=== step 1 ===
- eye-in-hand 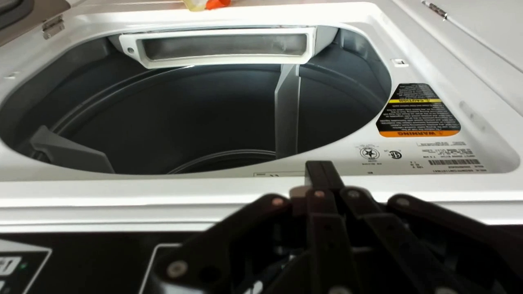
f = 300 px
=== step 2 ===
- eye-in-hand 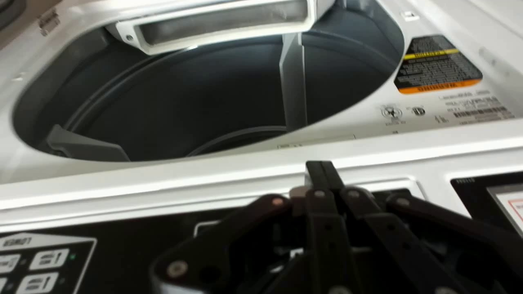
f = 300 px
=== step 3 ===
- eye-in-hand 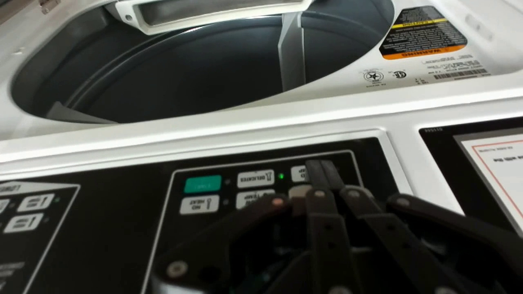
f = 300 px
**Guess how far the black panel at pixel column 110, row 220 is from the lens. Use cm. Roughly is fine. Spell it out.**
Eighteen centimetres.

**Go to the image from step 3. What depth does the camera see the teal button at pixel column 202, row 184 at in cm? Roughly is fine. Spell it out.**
Nineteen centimetres.

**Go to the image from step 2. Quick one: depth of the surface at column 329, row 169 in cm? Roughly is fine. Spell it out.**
Sixteen centimetres.

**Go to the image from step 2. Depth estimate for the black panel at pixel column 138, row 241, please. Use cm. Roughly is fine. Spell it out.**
Nineteen centimetres.

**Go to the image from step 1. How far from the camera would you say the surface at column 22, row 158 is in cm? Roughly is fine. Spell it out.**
Twenty-nine centimetres.

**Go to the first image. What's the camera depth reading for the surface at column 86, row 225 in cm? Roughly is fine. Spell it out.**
Twenty-one centimetres.

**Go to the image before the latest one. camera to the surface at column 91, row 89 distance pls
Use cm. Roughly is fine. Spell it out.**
Sixty centimetres.

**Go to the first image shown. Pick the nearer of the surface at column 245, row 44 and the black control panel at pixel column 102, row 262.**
The black control panel at pixel column 102, row 262.

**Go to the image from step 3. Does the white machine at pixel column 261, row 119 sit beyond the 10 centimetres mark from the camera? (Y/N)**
Y.

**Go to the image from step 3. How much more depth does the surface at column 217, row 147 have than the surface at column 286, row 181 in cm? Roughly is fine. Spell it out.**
Three centimetres.

